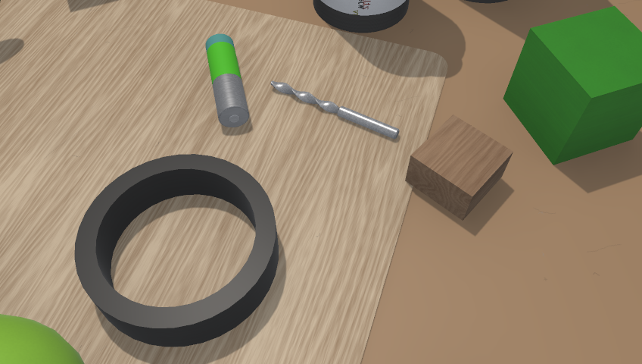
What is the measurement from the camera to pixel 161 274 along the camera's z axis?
286 mm

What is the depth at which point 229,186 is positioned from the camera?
295 millimetres

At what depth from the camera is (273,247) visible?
0.881 feet

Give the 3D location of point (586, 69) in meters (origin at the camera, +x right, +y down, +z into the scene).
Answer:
(0.138, -0.058, 0.294)

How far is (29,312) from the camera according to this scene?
0.899ft

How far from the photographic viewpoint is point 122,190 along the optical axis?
28.6 cm

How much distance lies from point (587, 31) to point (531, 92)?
42 mm

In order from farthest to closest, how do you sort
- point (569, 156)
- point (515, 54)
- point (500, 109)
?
point (515, 54) → point (500, 109) → point (569, 156)

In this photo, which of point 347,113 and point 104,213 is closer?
point 104,213

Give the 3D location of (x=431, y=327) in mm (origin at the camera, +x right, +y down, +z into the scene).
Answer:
(53, 70, 272)

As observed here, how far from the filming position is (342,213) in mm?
307

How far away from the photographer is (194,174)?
29.7 cm

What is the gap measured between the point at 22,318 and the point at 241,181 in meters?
0.116

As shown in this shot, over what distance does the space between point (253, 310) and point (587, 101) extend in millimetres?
197

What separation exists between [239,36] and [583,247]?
0.253 meters

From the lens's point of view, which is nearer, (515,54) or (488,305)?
(488,305)

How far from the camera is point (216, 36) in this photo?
0.361 m
